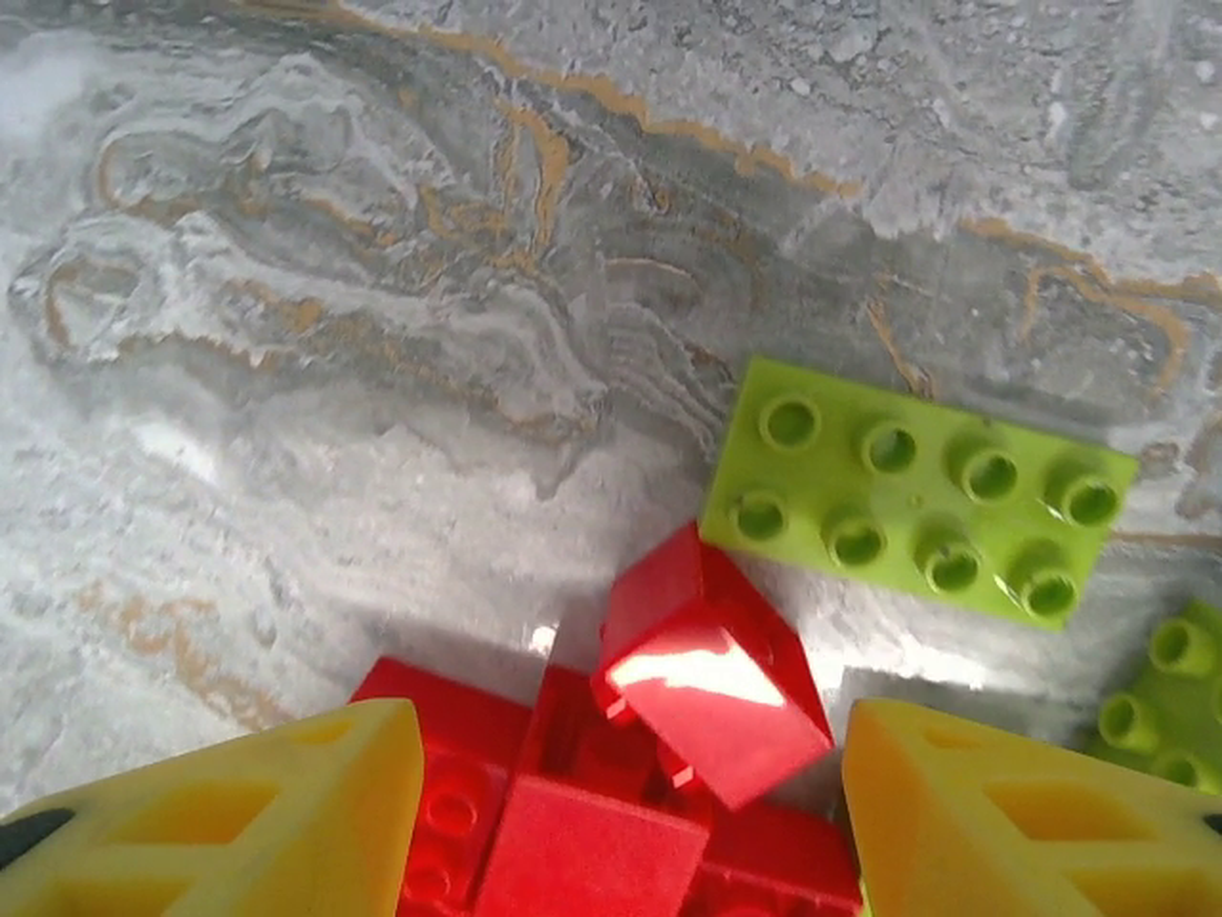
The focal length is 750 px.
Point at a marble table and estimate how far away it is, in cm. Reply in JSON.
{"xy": [382, 285], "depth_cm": 12.6}
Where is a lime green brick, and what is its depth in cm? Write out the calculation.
Position in the image: (919, 495)
Endpoints: (722, 446), (1102, 547)
Apparent size = √((1102 − 722)² + (547 − 446)²) = 393 px
True size ≈ 6.4 cm
Distance from the camera = focal length × true size ÷ apparent size = 750 × 6.4 ÷ 393 = 12.2 cm
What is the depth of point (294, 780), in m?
0.07
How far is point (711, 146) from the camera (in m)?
0.12
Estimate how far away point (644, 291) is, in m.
0.12
